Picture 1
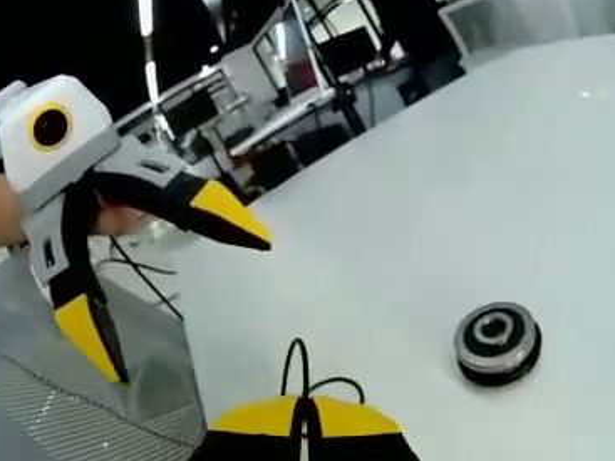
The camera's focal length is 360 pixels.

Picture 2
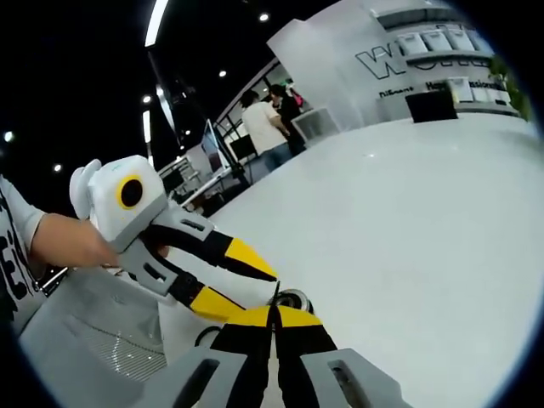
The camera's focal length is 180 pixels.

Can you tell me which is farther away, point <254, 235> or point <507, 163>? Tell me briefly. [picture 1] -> Of point <254, 235> and point <507, 163>, the one farther from the camera is point <507, 163>.
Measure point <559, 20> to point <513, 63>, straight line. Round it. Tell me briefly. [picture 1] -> As the crow flies, point <559, 20> to point <513, 63> is 1.67m.
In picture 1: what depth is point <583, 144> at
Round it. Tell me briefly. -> The range from the camera to point <583, 144> is 0.27m.
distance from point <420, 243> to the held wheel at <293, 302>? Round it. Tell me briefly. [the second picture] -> The actual distance between point <420, 243> and the held wheel at <293, 302> is close to 0.14m.
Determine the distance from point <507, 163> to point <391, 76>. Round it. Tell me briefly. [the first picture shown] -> From point <507, 163> to point <391, 76> it is 1.89m.
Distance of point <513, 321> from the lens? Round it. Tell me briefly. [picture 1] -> In camera coordinates, point <513, 321> has a depth of 0.14m.
